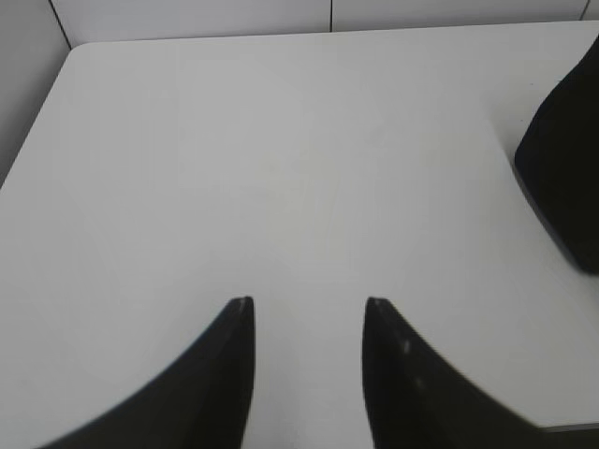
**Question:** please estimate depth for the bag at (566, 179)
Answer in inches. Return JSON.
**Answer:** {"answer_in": 14.1}

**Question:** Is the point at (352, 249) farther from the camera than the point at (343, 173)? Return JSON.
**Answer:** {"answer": false}

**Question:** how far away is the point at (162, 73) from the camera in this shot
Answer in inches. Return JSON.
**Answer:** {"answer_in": 21.7}

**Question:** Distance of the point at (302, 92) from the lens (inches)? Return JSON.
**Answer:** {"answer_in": 20.4}

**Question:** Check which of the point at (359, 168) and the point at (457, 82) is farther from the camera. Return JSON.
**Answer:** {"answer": "point at (457, 82)"}

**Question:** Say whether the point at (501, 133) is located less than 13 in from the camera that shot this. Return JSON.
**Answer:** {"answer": false}

